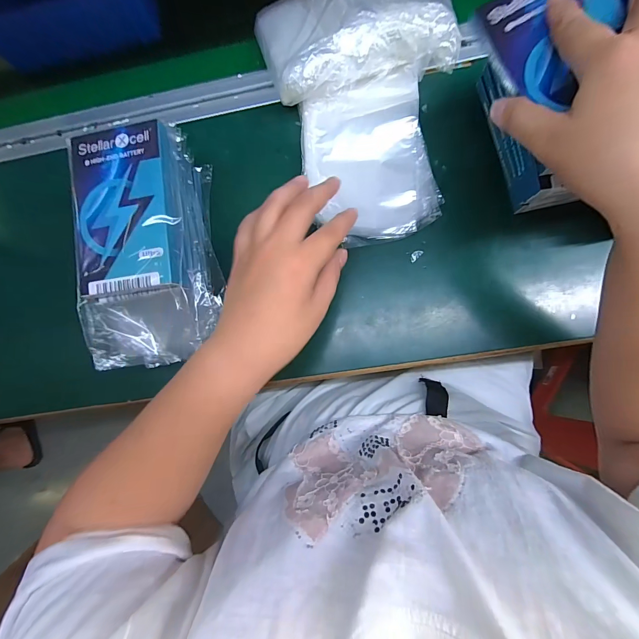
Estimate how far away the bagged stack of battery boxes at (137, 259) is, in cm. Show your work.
Opposite edges: (143, 121), (156, 367)
Real size: about 22.4 cm
Size in pixels = sqrt((156 - 143)^2 + (367 - 121)^2) = 246 px
Focal length: about 320 px
Depth = focal length * real size / size in pixels = 320 * 22.4 / 246 = 29.1 cm
